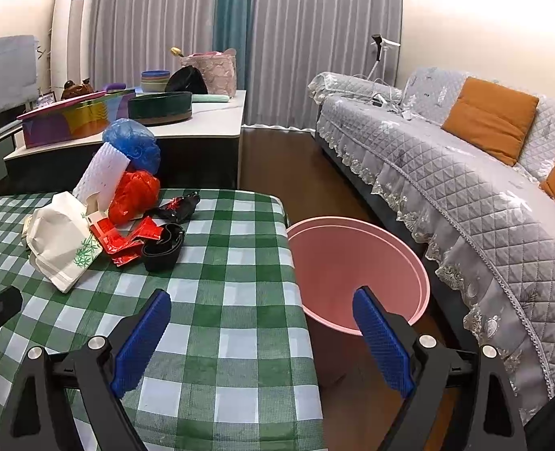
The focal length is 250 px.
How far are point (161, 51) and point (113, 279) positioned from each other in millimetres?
2294

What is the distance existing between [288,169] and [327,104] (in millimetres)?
543

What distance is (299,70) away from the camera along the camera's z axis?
1.92m

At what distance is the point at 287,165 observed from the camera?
1457 mm

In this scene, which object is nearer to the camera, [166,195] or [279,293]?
[279,293]

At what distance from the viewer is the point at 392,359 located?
0.231 ft

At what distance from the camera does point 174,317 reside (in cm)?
20.8

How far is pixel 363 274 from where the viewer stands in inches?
18.47

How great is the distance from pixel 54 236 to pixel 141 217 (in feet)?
0.49

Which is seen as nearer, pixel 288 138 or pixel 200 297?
pixel 200 297

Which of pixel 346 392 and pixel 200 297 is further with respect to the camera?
pixel 346 392

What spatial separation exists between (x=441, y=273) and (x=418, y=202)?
22.1cm

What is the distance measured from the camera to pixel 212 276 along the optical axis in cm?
25.8

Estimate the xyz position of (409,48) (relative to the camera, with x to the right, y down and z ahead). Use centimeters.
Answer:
(122.6, -158.1, 157.3)

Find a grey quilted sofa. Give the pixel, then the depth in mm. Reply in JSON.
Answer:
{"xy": [464, 170], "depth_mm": 469}

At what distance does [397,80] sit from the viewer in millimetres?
1884

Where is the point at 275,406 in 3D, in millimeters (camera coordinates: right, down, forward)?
(1, 136, 152)

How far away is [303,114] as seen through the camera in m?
2.17

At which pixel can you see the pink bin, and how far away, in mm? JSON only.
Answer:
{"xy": [359, 259], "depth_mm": 466}
